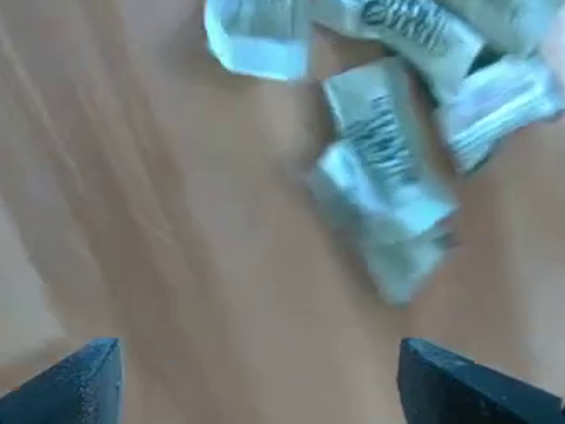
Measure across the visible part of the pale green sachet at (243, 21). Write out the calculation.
Physical span ≈ 3.3 cm
Edges: (204, 21), (308, 21)
Span in the image = 308 − 204 = 104 px
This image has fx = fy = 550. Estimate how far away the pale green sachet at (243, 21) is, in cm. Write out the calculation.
Depth = focal length × physical span / span in the image = 550 × 3.3 / 104 = 17.5 cm
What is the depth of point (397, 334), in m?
0.20
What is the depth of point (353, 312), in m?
0.20
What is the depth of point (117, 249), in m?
0.17
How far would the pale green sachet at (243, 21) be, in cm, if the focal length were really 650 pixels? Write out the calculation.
Depth = focal length × physical span / span in the image = 650 × 3.3 / 104 = 20.6 cm
